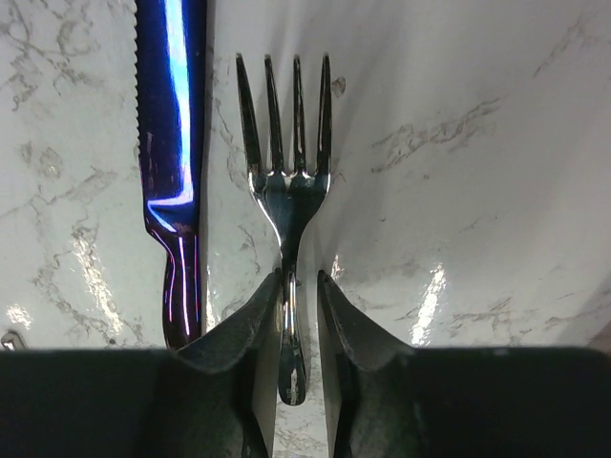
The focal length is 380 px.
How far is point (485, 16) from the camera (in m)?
0.09
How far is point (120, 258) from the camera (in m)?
0.15
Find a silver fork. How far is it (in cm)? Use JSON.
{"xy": [289, 197], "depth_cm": 12.1}
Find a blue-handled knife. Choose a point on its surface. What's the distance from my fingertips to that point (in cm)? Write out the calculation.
Where the fingertips would meet: at (298, 282), depth ≈ 14.9 cm
Blue-handled knife: at (170, 26), depth ≈ 9.2 cm
Forward = object depth - fingertip depth = 9.2 - 14.9 = -5.7 cm
Right of the fingertips ≈ -3.1 cm
Down from the fingertips ≈ -7.2 cm
Total distance = sqrt(forward^2 + right^2 + down^2) = sqrt((-5.7)^2 + (-3.1)^2 + (-7.2)^2) = 9.7 cm
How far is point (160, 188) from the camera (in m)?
0.12
